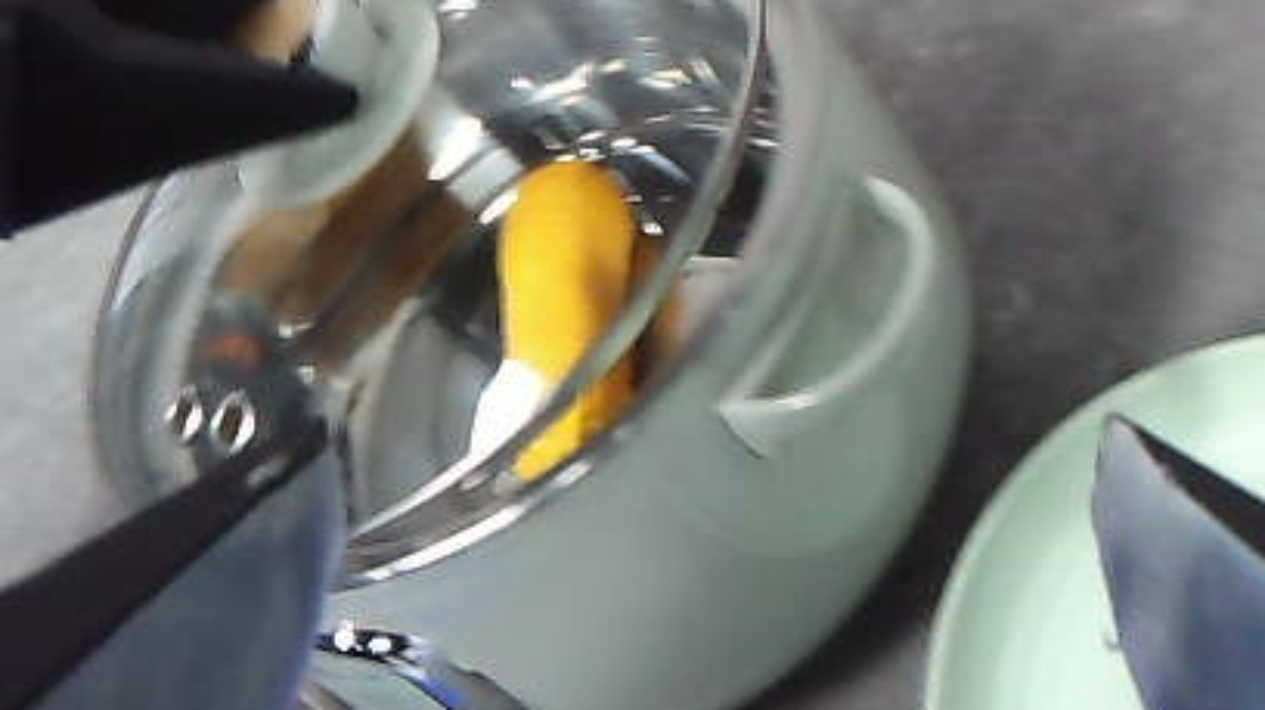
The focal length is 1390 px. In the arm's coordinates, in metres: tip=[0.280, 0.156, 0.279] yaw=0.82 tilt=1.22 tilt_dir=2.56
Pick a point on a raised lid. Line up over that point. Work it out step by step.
Raised lid: at (637, 35)
Spot straight below the gripper: below the picture
Offset right in the picture ≈ -0.099 m
Offset up in the picture ≈ 0.306 m
Picture right, in the arm's axes = (cos(yaw), sin(yaw)) = (cos(0.82), sin(0.82)) = (0.682, 0.731)
Picture up, in the arm's axes = (-sin(yaw), cos(yaw)) = (-0.731, 0.682)
Move = offset right × picture right + offset up × picture up = -0.099 × (0.682, 0.731) + 0.306 × (-0.731, 0.682) = (-0.291, 0.136) m
Target = tip + move = (0.280, 0.156) + (-0.291, 0.136) = (-0.011, 0.292) m
Distance to move = √((-0.291)² + 0.136²) = 0.321 m
Lined up to begin with (within 0.02 m)? 0.321 ≥ 0.02, so no
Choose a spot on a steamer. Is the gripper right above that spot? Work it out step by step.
Steamer: at (789, 469)
Spot straight below the gripper: below the picture
Offset right in the picture ≈ -0.054 m
Offset up in the picture ≈ 0.126 m
Picture right, in the arm's axes = (cos(yaw), sin(yaw)) = (cos(0.82), sin(0.82)) = (0.682, 0.731)
Picture up, in the arm's axes = (-sin(yaw), cos(yaw)) = (-0.731, 0.682)
Move = offset right × picture right + offset up × picture up = -0.054 × (0.682, 0.731) + 0.126 × (-0.731, 0.682) = (-0.129, 0.046) m
Target = tip + move = (0.280, 0.156) + (-0.129, 0.046) = (0.151, 0.202) m
Distance to move = √((-0.129)² + 0.046²) = 0.137 m
Lined up (within 0.02 m)? 0.137 ≥ 0.02, so no
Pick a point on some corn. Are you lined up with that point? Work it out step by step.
Corn: at (565, 283)
Spot straight below the gripper: below the picture
Offset right in the picture ≈ -0.129 m
Offset up in the picture ≈ 0.219 m
Picture right, in the arm's axes = (cos(yaw), sin(yaw)) = (cos(0.82), sin(0.82)) = (0.682, 0.731)
Picture up, in the arm's axes = (-sin(yaw), cos(yaw)) = (-0.731, 0.682)
Move = offset right × picture right + offset up × picture up = -0.129 × (0.682, 0.731) + 0.219 × (-0.731, 0.682) = (-0.248, 0.055) m
Target = tip + move = (0.280, 0.156) + (-0.248, 0.055) = (0.032, 0.211) m
Distance to move = √((-0.248)² + 0.055²) = 0.254 m
Lined up (within 0.02 m)? 0.254 ≥ 0.02, so no
